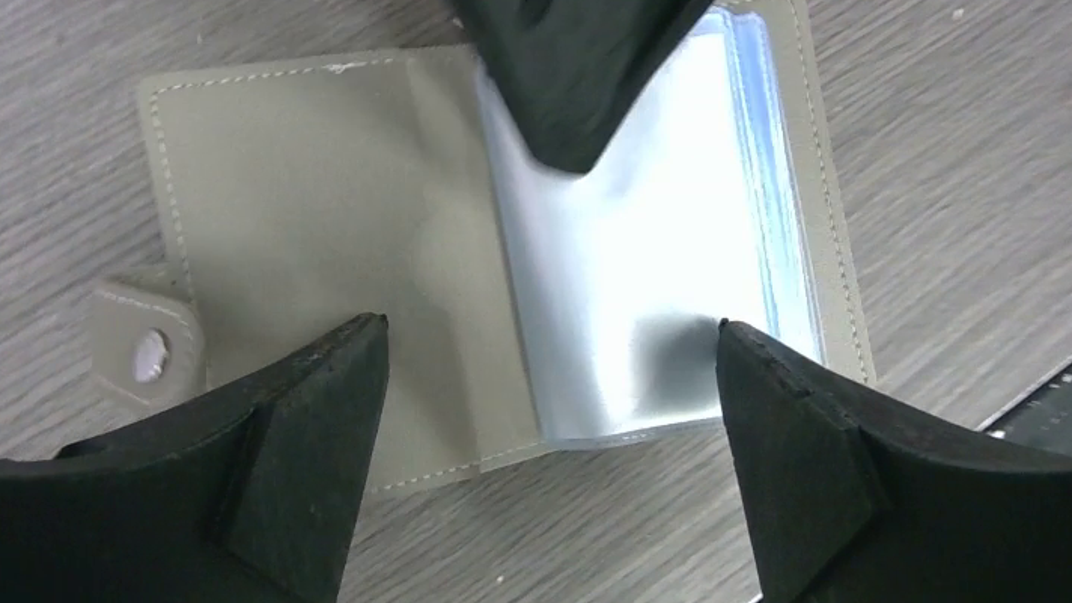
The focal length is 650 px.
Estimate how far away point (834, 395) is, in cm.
9.7
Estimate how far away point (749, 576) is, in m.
0.175
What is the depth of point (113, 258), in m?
0.150
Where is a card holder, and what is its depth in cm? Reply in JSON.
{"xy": [342, 213], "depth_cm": 15.9}
